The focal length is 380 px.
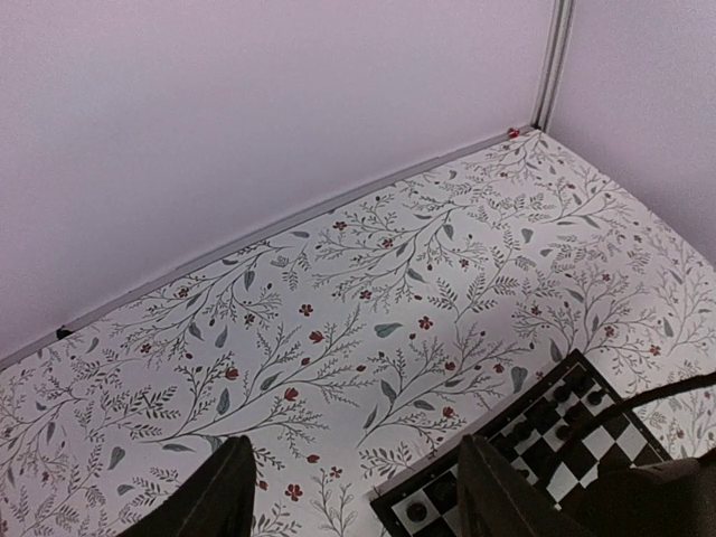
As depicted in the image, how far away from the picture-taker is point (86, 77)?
0.298 m

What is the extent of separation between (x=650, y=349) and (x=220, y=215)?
24.01 inches

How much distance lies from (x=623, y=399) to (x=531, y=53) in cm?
62.0

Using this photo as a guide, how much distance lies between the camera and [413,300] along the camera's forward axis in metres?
0.455

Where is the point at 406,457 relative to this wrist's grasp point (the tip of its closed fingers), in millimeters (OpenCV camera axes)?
(50, 136, 242)

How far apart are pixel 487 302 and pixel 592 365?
0.492ft

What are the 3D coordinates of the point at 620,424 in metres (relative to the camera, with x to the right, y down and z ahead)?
(0.282, 0.171, 0.313)

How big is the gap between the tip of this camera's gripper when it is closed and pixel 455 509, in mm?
270

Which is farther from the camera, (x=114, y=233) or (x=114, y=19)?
(x=114, y=233)

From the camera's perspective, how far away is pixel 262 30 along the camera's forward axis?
37.2 centimetres

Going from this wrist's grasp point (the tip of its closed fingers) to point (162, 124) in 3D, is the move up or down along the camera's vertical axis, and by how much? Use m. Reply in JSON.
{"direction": "up", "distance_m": 0.212}

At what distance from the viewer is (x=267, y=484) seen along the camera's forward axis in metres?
0.322

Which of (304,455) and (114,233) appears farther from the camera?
(114,233)

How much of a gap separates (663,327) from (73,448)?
77.1 cm

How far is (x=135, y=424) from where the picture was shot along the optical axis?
0.359 metres

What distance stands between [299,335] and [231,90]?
29.9cm

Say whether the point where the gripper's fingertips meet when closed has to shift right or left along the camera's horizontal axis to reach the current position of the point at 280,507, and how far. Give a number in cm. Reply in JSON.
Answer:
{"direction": "left", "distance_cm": 7.1}

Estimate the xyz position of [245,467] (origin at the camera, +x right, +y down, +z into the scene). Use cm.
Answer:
(-2.9, 5.5, 9.0)

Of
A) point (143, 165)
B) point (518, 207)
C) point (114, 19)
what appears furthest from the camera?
point (518, 207)

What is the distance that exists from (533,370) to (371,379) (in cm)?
18.1

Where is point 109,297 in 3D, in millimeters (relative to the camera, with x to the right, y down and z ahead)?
(-365, 50, 486)

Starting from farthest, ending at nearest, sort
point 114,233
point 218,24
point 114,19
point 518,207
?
1. point 518,207
2. point 114,233
3. point 218,24
4. point 114,19

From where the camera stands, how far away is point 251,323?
0.443m

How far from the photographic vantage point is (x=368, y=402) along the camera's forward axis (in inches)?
14.79

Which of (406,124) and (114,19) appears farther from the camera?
(406,124)

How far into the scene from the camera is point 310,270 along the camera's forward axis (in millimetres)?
491

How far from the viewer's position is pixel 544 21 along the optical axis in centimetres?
56.2
